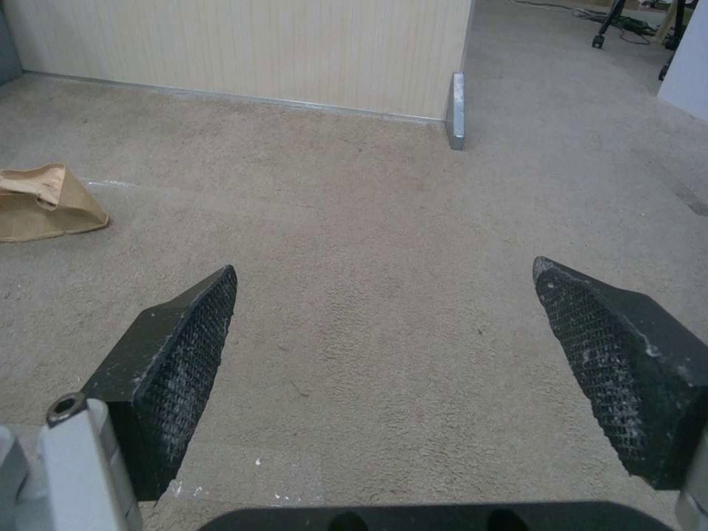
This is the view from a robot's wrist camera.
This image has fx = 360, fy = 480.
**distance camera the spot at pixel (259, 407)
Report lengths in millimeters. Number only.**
430

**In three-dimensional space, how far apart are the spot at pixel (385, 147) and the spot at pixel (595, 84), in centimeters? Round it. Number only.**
112

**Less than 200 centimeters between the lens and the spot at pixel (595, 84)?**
Yes

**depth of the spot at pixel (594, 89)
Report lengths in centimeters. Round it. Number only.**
142

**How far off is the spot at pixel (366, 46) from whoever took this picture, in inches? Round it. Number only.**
38

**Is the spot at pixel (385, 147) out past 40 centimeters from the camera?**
Yes

